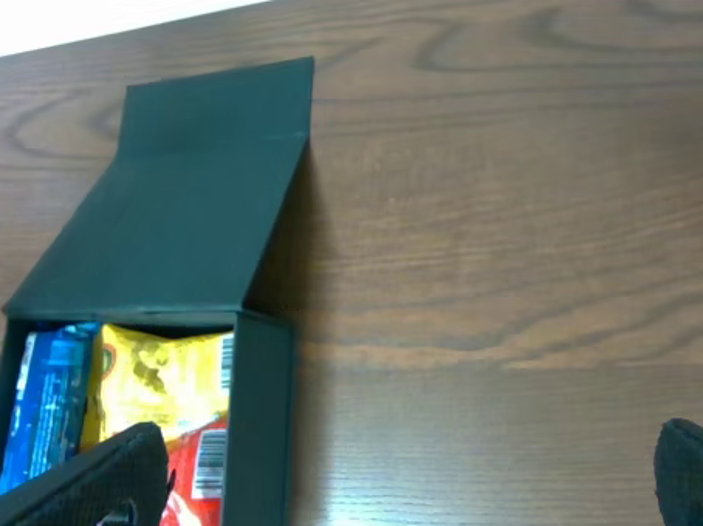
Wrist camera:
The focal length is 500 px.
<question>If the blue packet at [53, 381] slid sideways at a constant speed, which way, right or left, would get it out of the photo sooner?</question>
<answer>Left.</answer>
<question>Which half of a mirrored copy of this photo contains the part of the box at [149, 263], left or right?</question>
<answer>Right.</answer>
